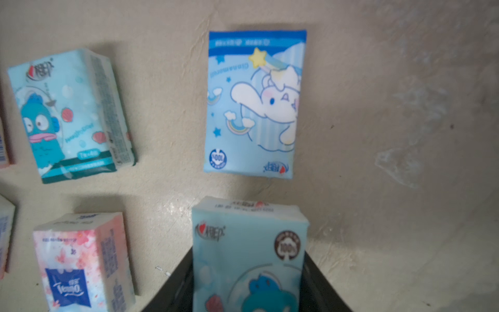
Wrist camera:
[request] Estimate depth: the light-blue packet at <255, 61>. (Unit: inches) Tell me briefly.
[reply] From where the picture was taken, the light-blue packet at <255, 61> is about 3.6 in away.
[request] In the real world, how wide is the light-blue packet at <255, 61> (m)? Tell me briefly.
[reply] The real width of the light-blue packet at <255, 61> is roughly 0.050 m.
